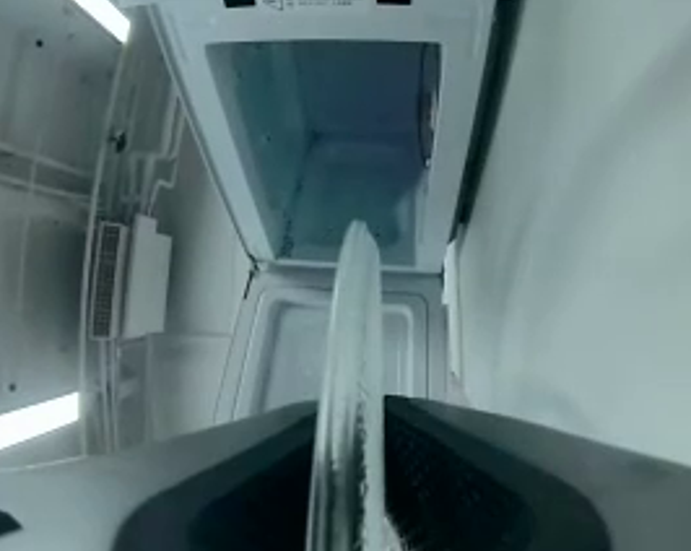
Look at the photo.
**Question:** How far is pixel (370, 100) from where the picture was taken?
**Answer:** Somewhere near 54.6 cm.

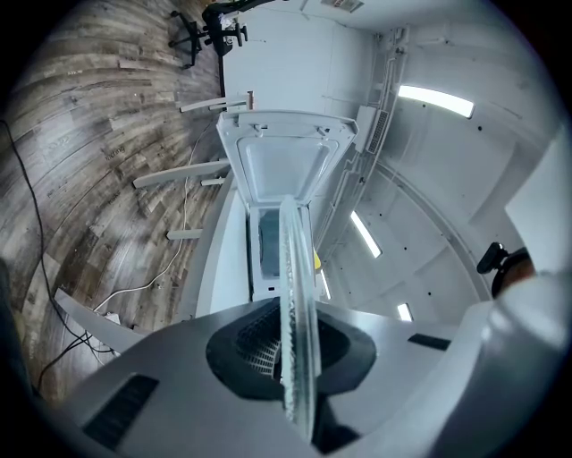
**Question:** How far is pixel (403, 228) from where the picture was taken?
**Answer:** Somewhere near 228.9 cm.

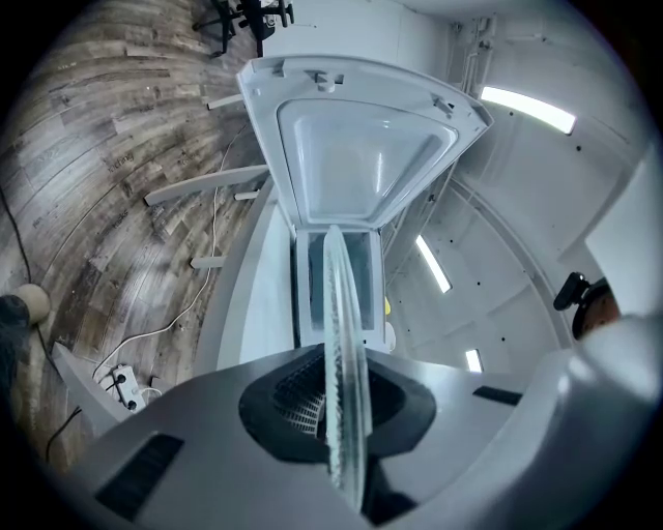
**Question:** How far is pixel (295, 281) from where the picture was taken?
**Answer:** Somewhere near 40.9 cm.

